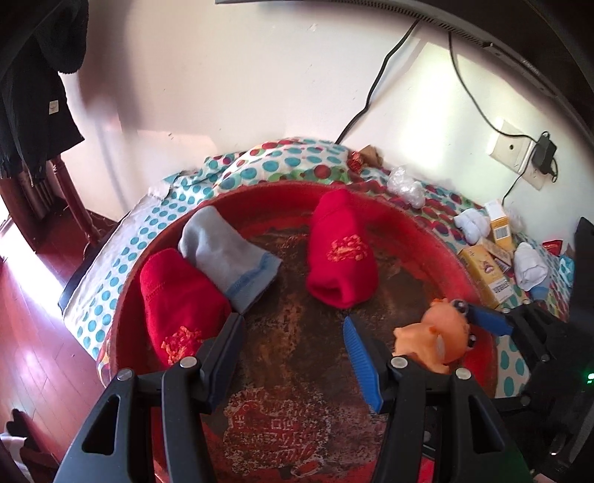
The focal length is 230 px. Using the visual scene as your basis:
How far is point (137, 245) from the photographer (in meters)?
0.416

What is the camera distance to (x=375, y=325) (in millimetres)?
186

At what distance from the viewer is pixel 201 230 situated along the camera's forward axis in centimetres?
17.8

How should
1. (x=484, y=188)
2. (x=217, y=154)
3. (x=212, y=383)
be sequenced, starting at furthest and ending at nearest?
(x=217, y=154)
(x=484, y=188)
(x=212, y=383)

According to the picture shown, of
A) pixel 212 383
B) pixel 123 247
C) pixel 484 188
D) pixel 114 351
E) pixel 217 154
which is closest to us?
pixel 212 383

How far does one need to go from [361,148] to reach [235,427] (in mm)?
458

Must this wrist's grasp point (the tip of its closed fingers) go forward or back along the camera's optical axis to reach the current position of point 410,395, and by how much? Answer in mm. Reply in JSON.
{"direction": "back", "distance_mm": 75}

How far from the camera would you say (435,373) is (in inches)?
2.68

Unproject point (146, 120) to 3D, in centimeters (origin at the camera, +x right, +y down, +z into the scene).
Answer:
(-42.8, -39.2, 47.2)

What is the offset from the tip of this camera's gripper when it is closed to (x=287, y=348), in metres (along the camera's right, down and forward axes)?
(-0.004, 0.038, 0.038)

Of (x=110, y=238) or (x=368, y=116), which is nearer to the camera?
(x=368, y=116)

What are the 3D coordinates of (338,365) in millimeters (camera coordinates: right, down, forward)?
(35, 85, 162)

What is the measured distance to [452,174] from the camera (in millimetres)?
350

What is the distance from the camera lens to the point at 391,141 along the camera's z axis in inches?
14.20

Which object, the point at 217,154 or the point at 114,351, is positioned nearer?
the point at 114,351

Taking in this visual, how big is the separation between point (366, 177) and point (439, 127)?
0.179 meters

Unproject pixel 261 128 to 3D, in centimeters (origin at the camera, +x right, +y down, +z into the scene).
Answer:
(-6.7, -27.0, 42.6)

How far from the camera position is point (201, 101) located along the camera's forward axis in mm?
406

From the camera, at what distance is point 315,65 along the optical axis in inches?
11.79

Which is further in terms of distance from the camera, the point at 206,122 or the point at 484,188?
the point at 206,122

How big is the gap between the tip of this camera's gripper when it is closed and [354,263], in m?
0.067

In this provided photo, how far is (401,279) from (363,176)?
21.5 cm

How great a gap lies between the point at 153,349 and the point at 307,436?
138mm

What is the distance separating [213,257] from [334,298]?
0.100 meters

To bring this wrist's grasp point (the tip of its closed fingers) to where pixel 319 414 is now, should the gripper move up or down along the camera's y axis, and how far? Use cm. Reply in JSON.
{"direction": "down", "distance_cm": 7.9}

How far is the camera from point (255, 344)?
0.554ft

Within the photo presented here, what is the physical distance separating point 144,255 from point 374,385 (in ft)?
0.640
